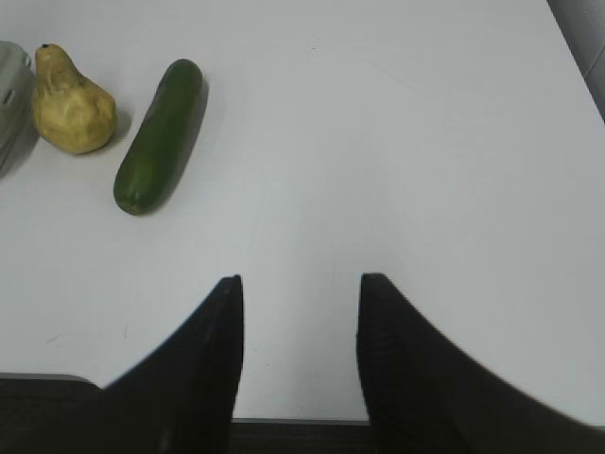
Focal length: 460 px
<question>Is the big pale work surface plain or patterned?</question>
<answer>Plain, no obvious pattern</answer>
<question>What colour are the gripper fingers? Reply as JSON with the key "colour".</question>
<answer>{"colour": "black"}</answer>
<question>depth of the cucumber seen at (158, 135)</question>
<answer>39.5 cm</answer>
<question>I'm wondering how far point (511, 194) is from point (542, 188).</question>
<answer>2.8 cm</answer>
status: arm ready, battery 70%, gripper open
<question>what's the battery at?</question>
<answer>70%</answer>
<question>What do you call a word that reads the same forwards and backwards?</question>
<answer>A palindrome</answer>
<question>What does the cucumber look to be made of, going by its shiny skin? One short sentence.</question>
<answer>It looks like smooth plastic or a real cucumber with glossy skin.</answer>
